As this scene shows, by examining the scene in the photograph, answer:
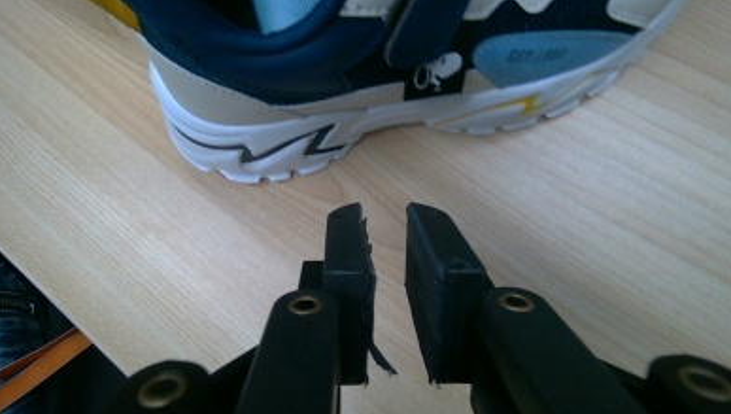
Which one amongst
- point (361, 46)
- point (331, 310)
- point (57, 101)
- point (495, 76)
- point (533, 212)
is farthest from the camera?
point (57, 101)

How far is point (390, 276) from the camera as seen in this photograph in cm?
17.2

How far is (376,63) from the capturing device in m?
0.120

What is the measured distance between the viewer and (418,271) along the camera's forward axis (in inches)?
3.57

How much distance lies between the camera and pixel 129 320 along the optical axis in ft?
0.591

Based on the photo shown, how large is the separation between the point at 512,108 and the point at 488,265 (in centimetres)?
6.3

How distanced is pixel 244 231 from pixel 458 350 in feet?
0.423

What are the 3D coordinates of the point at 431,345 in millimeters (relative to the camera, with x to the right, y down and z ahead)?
(13, 27, 80)

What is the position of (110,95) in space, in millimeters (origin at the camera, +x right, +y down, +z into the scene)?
(-131, -57, 206)

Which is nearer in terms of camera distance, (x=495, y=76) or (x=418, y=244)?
(x=418, y=244)

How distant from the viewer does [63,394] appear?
17.8 centimetres

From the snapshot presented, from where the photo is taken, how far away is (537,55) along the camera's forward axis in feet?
0.466

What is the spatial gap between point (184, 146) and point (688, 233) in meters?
0.206

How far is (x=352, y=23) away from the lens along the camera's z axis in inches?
4.24

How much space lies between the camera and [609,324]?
160mm

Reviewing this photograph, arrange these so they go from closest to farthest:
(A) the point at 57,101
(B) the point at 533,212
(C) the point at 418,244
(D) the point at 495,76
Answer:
(C) the point at 418,244, (D) the point at 495,76, (B) the point at 533,212, (A) the point at 57,101

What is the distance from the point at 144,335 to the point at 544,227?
178 mm

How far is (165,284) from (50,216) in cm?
7.3

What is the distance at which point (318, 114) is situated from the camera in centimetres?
14.8

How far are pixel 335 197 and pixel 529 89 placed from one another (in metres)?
0.089

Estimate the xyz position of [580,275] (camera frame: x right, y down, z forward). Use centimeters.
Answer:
(8.5, 2.7, 16.5)

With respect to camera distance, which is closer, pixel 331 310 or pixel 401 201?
pixel 331 310

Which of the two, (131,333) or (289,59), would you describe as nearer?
(289,59)
